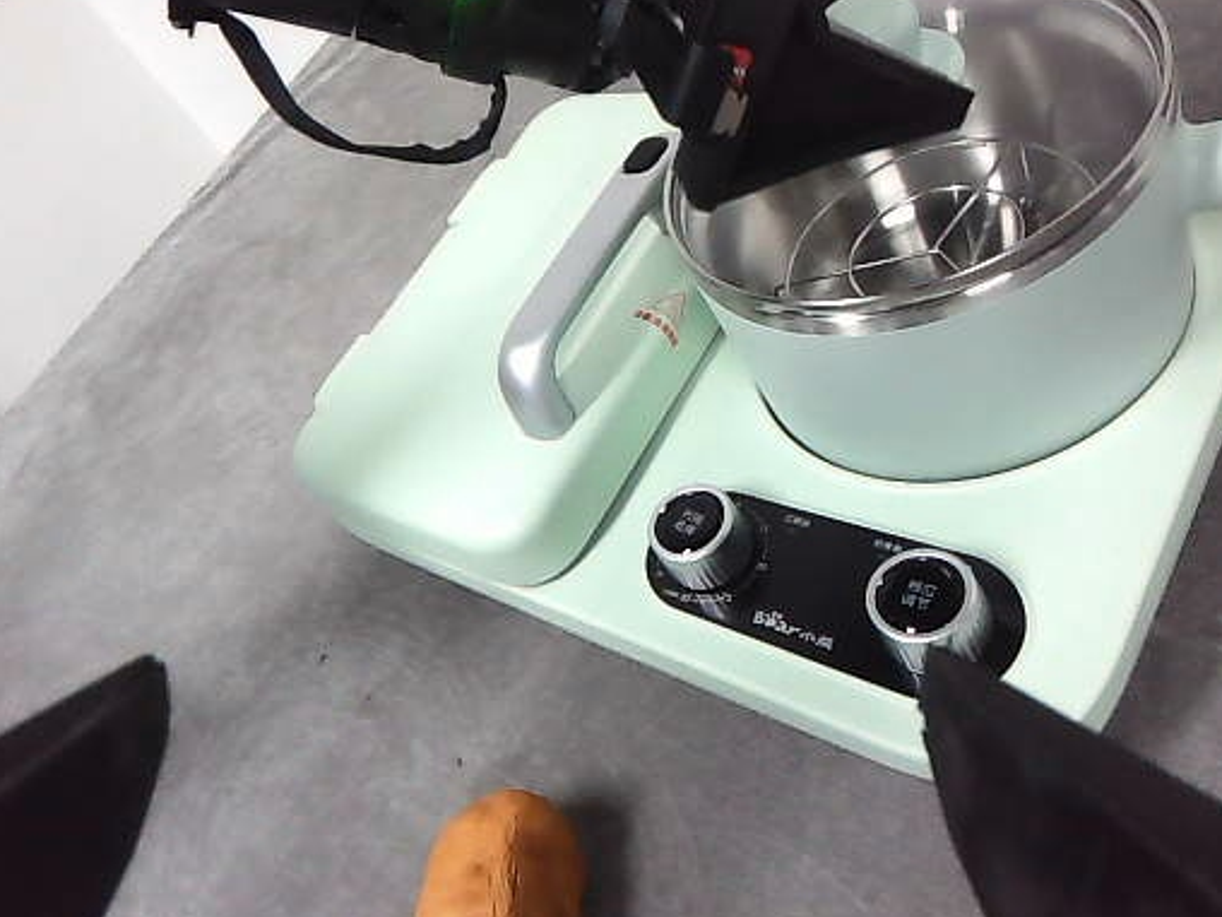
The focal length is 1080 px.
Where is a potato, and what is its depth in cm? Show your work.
Position in the image: (501, 906)
Edges: (419, 898), (580, 898)
Size in pixels = 580 - 419 = 161 px
Real size ~ 5.6 cm
Depth = focal length * real size / size in pixels = 1080 * 5.6 / 161 = 37.6 cm
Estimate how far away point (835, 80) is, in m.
0.305
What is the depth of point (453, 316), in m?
0.502
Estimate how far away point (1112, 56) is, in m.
0.330
